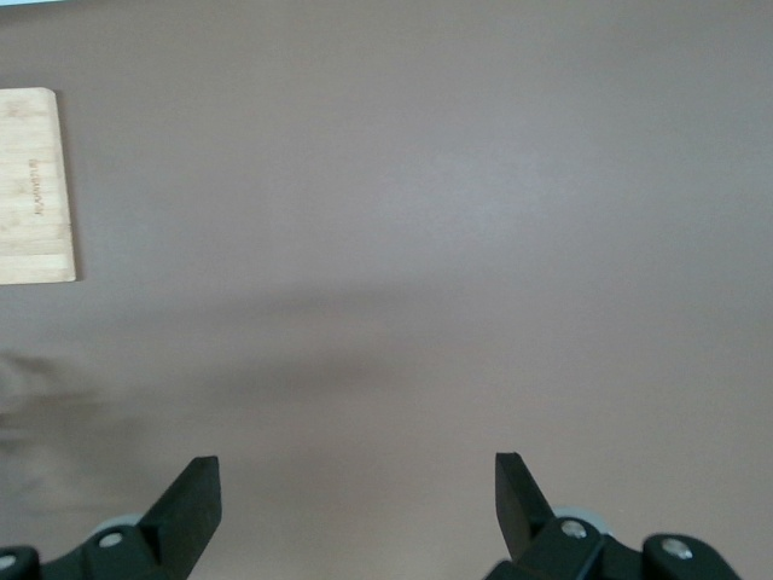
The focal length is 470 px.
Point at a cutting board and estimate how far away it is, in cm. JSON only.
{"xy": [36, 232], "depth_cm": 59.1}
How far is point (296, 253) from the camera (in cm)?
59.6
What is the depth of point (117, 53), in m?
0.58
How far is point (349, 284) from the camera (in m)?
0.60
